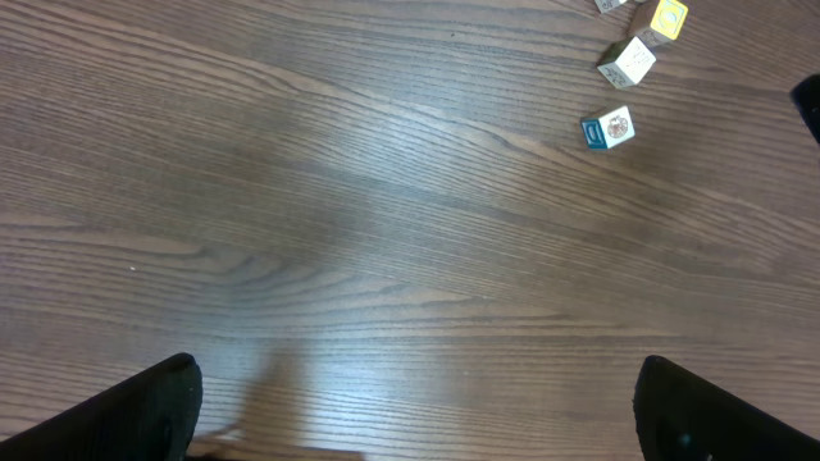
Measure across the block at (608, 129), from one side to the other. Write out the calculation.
Real size ~ 3.3 cm
Edges: (602, 112), (614, 146)
Size in the image = sqrt((614 - 602)**2 + (146 - 112)**2) = 36 px
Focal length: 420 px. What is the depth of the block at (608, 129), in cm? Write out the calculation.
Distance from the camera = focal length * real size / size in the image = 420 * 3.3 / 36 = 38.5 cm
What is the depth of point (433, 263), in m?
0.401
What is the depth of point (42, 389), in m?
0.354
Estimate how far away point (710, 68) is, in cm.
41.7
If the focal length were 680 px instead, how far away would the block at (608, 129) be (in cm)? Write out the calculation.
Distance from the camera = focal length * real size / size in the image = 680 * 3.3 / 36 = 62.3 cm
